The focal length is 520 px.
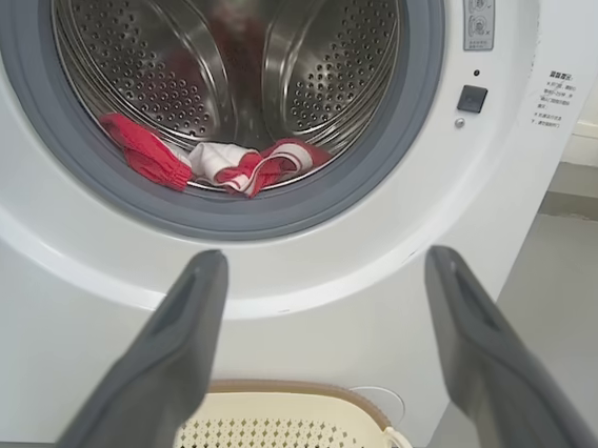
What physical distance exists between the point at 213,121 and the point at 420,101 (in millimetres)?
343

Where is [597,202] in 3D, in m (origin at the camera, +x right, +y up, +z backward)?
(0.751, 0.053, -1.265)

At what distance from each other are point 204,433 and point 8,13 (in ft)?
1.351

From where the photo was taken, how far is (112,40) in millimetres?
583

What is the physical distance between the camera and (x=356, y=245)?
0.470 metres

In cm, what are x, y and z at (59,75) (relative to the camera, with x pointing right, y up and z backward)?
(-18.4, 11.5, -39.4)

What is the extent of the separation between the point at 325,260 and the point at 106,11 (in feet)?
1.251

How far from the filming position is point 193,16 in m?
0.616

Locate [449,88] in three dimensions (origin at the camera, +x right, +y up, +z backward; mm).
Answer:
(118, 107, -396)

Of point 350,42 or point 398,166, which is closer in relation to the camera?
point 398,166

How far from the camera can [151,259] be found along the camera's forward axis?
46.2 centimetres

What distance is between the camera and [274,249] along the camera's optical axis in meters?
0.469

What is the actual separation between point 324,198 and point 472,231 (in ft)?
0.440

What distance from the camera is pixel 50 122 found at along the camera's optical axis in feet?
1.279

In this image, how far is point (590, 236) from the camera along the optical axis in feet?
3.891

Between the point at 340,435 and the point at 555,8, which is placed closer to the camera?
the point at 555,8

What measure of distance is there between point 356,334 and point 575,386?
1.564 ft

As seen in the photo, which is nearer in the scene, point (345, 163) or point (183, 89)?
point (345, 163)

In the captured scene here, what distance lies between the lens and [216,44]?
0.637m

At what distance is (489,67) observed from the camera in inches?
15.29

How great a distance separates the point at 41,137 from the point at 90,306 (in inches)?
6.11
